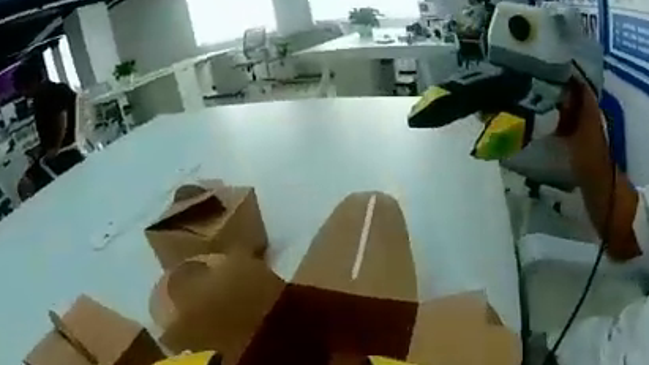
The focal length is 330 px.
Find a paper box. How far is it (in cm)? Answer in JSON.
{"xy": [213, 217], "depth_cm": 33.5}
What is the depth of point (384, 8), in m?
3.401
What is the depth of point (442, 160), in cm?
51.0
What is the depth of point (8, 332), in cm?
33.8
